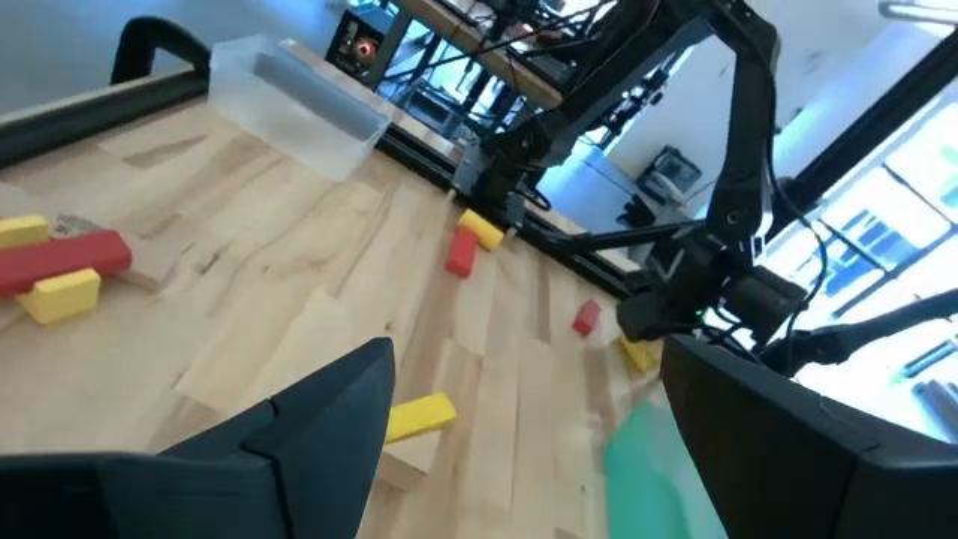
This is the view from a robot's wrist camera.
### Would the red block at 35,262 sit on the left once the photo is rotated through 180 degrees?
No.

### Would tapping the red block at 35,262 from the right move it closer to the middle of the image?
No.

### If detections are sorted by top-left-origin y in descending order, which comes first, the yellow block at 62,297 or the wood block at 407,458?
The wood block.

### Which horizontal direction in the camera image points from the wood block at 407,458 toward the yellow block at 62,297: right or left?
Left.

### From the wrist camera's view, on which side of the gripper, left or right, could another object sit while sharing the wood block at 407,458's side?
Left.

